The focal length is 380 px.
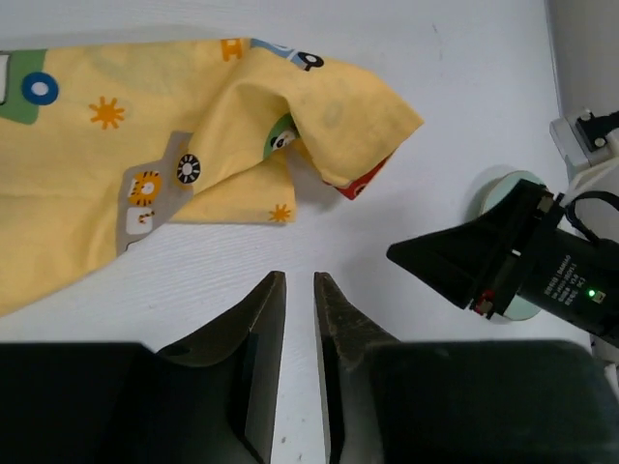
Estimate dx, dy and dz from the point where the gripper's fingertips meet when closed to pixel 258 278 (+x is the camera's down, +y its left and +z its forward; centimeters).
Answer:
(2.0, 4.0, 17.8)

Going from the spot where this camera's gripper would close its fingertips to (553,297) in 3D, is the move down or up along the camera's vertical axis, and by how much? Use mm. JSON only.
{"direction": "down", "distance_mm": 23}

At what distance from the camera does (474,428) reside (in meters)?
0.03

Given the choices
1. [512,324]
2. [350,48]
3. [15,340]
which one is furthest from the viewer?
[512,324]

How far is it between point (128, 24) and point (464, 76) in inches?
15.14

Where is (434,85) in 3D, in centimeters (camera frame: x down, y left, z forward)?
(-17.9, -14.4, 44.3)

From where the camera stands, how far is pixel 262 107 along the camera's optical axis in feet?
0.84

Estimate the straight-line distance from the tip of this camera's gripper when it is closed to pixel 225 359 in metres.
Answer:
0.09

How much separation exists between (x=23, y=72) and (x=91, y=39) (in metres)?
0.05

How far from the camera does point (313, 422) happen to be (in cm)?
35.8

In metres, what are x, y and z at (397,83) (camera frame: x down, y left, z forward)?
(-0.168, -0.094, 0.412)

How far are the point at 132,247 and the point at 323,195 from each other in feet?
0.57

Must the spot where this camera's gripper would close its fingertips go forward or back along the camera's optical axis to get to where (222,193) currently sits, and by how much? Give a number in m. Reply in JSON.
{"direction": "forward", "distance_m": 0.148}

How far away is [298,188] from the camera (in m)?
0.35

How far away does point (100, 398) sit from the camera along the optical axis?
31 mm

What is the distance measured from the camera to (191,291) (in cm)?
29.8

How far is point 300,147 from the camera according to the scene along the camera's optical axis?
13.26 inches

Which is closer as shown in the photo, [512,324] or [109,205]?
[109,205]

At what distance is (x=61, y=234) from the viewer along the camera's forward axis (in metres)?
0.25

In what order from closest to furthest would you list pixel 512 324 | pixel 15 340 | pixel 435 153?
pixel 15 340 < pixel 435 153 < pixel 512 324

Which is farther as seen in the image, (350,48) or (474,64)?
(474,64)

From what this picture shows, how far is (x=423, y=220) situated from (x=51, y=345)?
1.394ft

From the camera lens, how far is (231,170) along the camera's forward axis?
270mm

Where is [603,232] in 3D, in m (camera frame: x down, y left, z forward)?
(-0.008, -0.494, 0.636)

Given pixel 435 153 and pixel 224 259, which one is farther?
pixel 435 153

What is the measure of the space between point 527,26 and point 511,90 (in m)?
0.11

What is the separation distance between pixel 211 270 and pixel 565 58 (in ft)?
2.18
